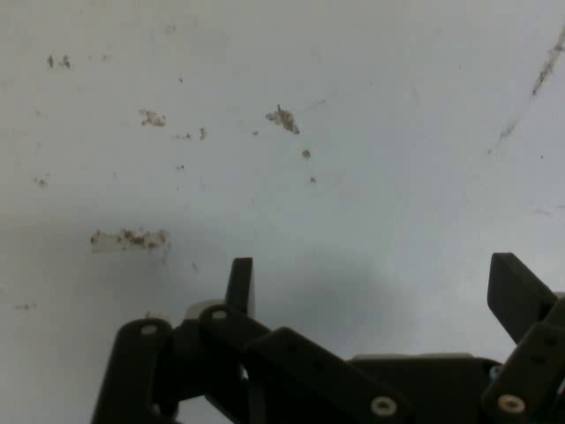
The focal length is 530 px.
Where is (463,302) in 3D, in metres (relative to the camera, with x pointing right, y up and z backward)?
(0.093, -0.047, -0.277)

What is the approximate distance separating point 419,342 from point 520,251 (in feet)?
0.232

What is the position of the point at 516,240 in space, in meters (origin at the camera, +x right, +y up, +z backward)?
(0.121, -0.015, -0.279)

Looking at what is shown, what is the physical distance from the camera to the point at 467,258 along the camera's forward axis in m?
0.279

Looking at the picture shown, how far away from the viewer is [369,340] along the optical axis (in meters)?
0.276

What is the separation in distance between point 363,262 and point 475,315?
0.206 ft

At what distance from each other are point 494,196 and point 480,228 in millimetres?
18

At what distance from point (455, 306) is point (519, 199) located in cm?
6.6

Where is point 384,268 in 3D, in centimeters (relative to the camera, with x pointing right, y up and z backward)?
(5.3, -3.0, -27.9)

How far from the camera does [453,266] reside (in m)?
0.279

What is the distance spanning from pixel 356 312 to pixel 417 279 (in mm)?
36

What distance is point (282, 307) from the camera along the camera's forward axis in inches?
10.95

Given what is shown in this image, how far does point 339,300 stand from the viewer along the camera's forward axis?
27.8 cm

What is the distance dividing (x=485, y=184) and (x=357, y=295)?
8.9 cm

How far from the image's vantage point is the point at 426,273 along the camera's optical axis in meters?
0.279

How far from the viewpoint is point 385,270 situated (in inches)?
10.99

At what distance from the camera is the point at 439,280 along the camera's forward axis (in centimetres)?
27.8

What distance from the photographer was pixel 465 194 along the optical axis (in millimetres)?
282
